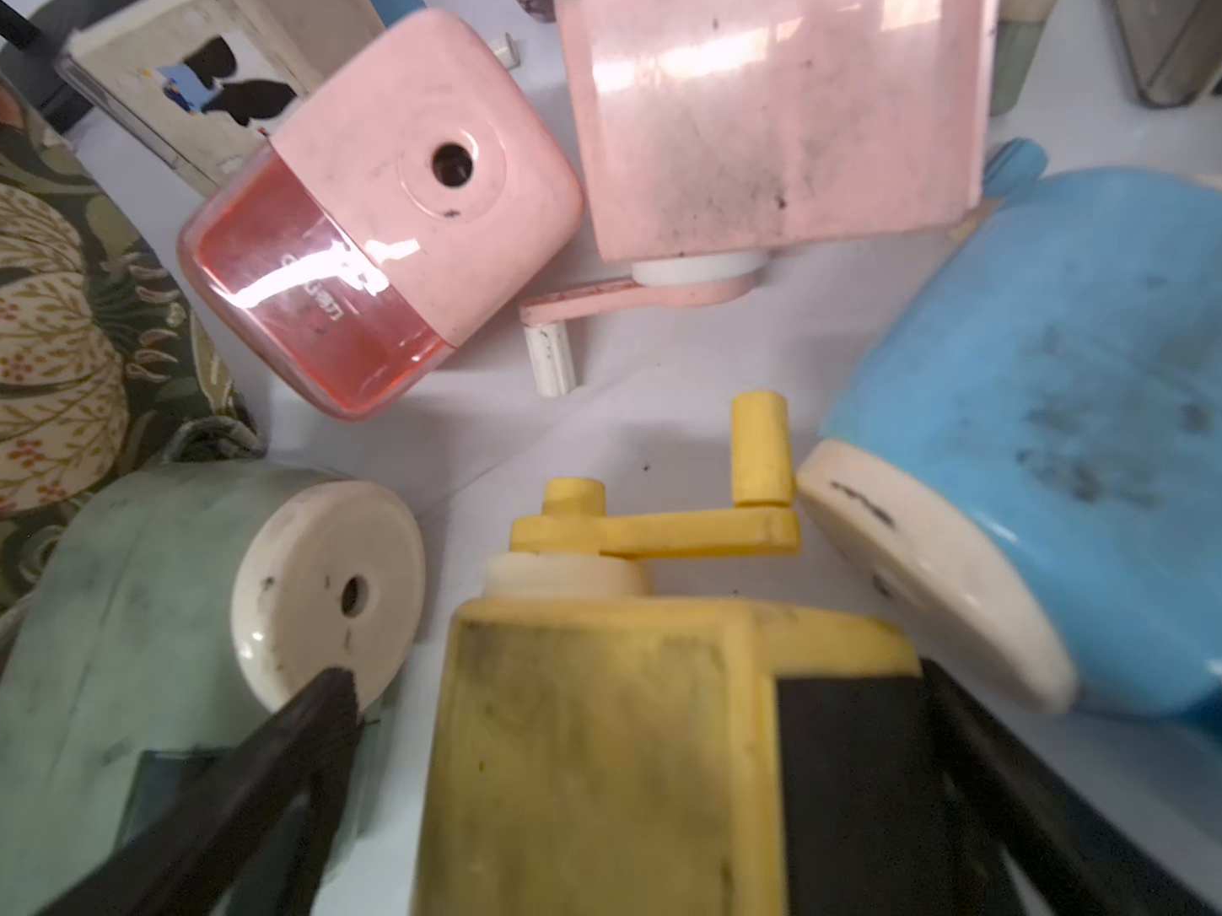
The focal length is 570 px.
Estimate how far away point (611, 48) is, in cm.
10.8
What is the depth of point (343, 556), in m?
0.124
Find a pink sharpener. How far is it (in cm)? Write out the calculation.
Position in the image: (406, 201)
Endpoints: (254, 348), (521, 91)
Size in pixels = √((521 - 254)² + (348 - 91)²) = 371 px
Real size ≈ 7.5 cm
Depth = focal length × real size / size in pixels = 570 × 7.5 / 371 = 11.5 cm
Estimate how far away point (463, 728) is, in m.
0.080
